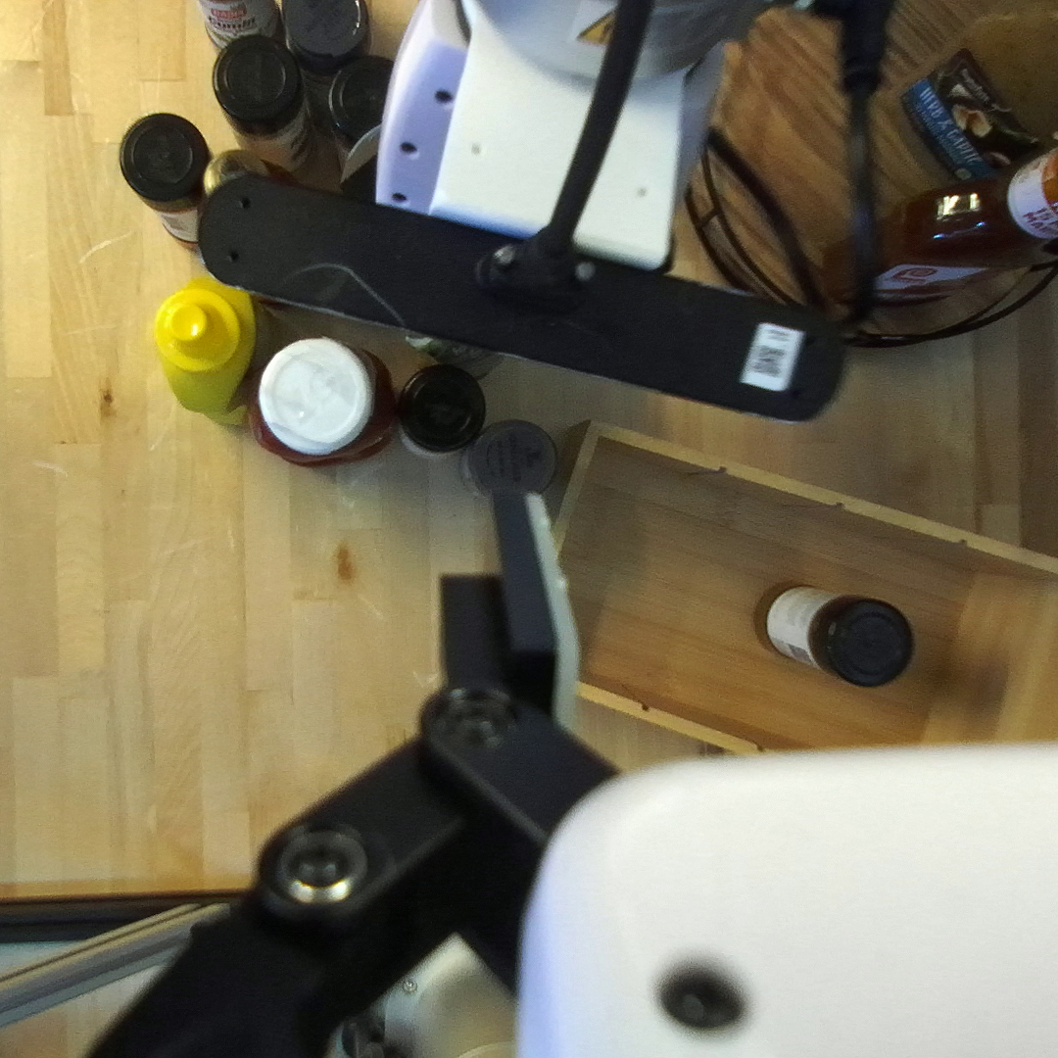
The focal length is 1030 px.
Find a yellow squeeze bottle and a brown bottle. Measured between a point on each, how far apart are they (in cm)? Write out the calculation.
Yellow squeeze bottle: at (208, 317), depth ≈ 47.4 cm
Brown bottle: at (972, 229), depth ≈ 47.2 cm
Gap in the image plane ≈ 35.3 cm
Depth gap = 47.4 - 47.2 = 0.2 cm
Distance = sqrt(gap in the image plane^2 + depth gap^2) = sqrt(35.3^2 + 0.2^2) = 35.3 cm
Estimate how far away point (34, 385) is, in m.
0.621
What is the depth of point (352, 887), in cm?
10.1
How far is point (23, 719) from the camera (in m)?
0.624
